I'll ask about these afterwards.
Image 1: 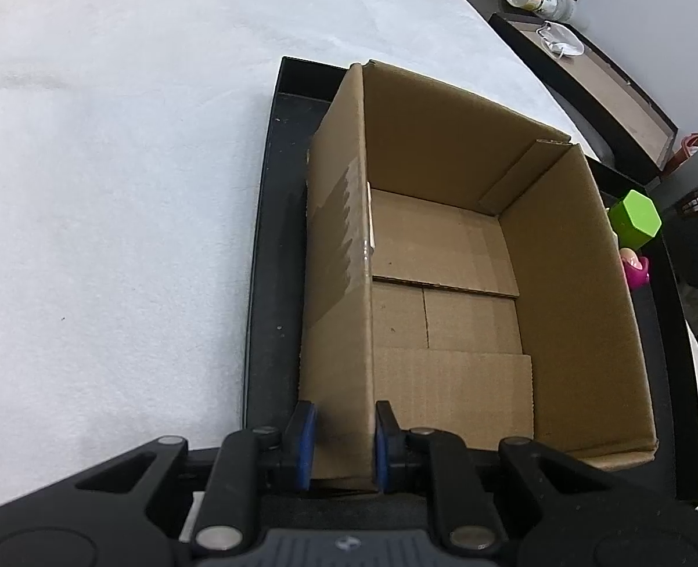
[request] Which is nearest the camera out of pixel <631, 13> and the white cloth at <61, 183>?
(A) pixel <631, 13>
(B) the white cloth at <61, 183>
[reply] B
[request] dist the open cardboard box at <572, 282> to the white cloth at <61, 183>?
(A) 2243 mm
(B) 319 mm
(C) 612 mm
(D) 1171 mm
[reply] B
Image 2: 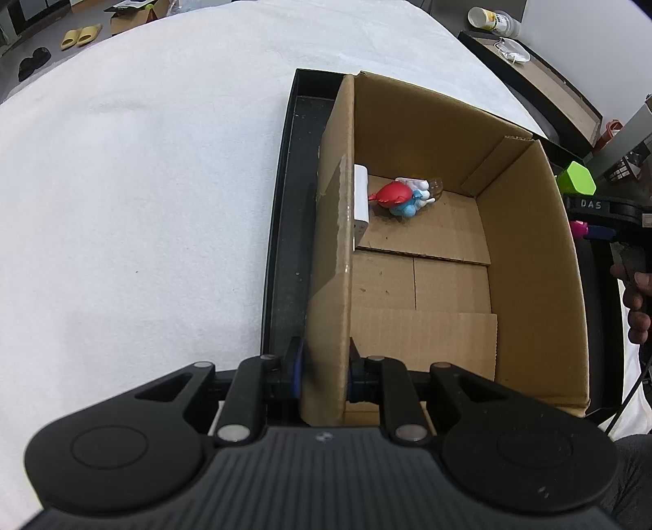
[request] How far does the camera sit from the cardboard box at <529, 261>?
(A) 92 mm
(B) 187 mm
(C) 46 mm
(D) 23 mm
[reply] B
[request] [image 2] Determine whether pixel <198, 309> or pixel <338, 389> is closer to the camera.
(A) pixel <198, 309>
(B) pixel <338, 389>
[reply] B
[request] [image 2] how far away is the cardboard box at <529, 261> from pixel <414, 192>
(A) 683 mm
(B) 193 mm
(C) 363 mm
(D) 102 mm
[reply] D
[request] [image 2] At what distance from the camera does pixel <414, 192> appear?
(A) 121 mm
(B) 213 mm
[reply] B
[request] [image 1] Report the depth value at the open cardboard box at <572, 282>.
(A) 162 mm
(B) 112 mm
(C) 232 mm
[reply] C
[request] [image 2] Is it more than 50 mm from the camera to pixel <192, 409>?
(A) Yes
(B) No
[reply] A
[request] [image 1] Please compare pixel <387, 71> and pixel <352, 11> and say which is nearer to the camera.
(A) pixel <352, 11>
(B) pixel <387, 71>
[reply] B
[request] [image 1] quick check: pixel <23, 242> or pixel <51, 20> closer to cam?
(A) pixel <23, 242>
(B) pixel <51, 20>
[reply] A
